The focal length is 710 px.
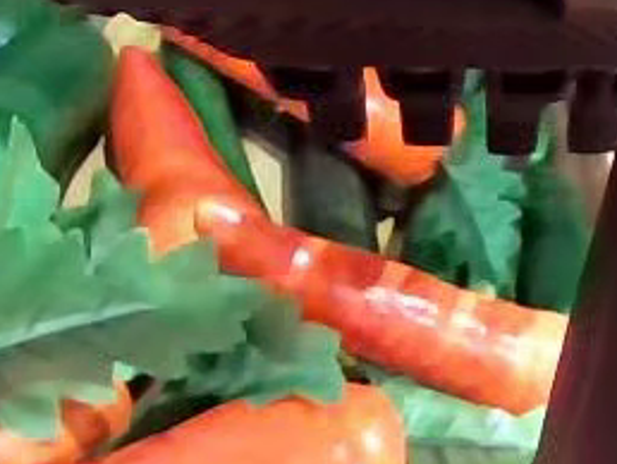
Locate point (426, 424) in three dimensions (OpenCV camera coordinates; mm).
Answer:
(32, 52, 191)

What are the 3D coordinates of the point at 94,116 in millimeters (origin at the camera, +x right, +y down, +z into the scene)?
(-67, -38, 254)

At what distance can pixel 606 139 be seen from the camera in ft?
0.330

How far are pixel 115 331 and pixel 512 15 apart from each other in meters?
0.123

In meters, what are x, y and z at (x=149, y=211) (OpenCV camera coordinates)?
(-0.044, -0.006, 0.222)

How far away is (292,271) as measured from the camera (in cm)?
20.2

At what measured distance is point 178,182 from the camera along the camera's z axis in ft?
0.751

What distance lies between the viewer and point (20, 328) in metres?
0.158

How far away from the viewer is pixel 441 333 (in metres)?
0.195

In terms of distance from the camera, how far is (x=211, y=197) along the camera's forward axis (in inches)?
8.81

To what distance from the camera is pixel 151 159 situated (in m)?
0.238

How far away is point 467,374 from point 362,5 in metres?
0.150

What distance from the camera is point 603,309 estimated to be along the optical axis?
0.216ft

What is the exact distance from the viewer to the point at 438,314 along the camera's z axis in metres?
0.197
